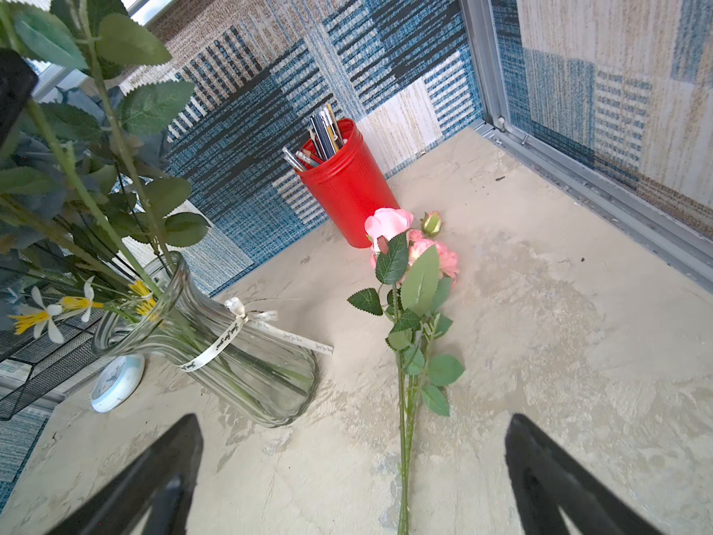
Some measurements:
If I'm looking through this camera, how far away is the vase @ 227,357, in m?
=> 0.304 m
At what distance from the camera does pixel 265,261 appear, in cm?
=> 67.6 cm
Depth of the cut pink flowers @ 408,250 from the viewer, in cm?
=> 34.2 cm
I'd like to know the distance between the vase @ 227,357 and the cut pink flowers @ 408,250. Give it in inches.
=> 8.5 in
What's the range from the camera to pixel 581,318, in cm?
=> 27.9 cm
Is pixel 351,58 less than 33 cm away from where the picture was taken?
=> No
